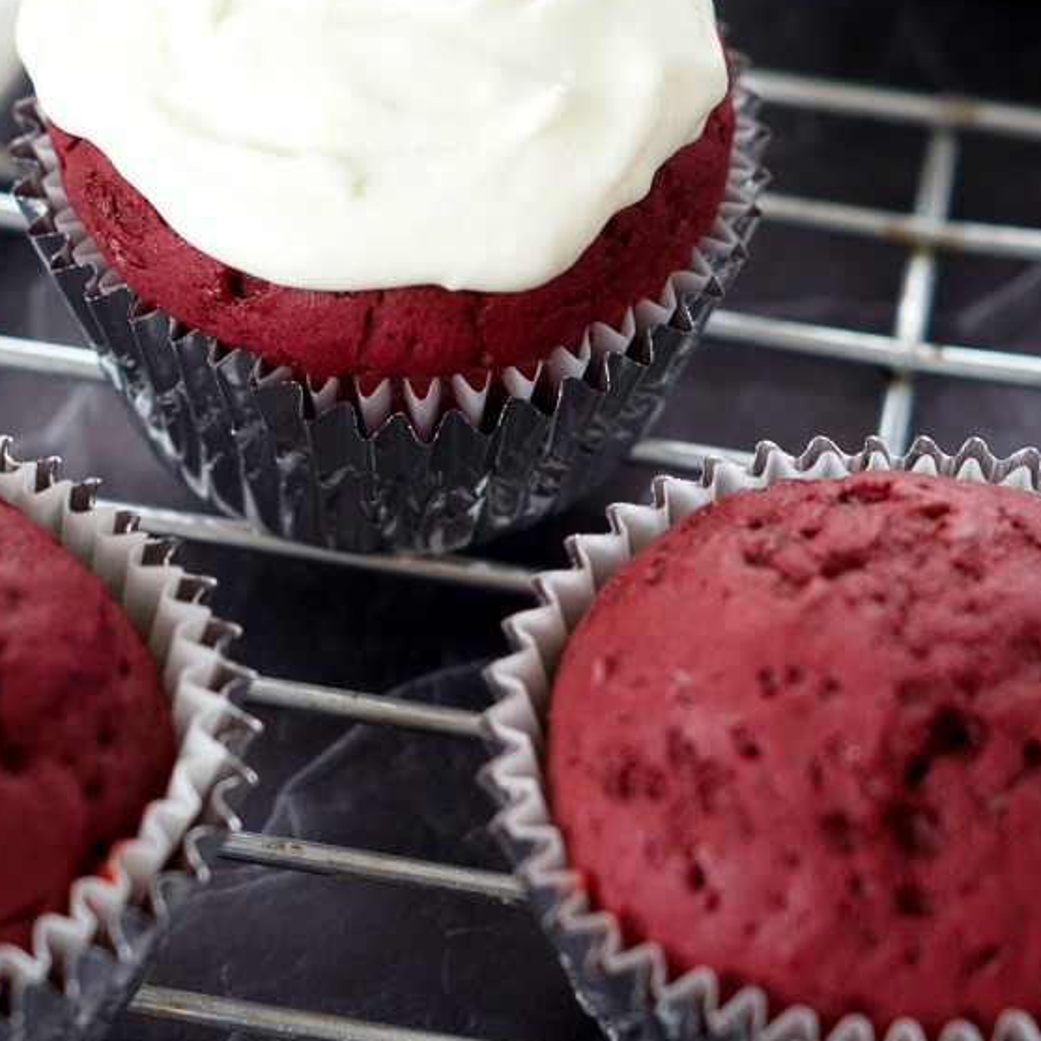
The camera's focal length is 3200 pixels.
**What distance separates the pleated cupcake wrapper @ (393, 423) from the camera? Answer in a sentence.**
The range from the camera to the pleated cupcake wrapper @ (393, 423) is 29.6cm.

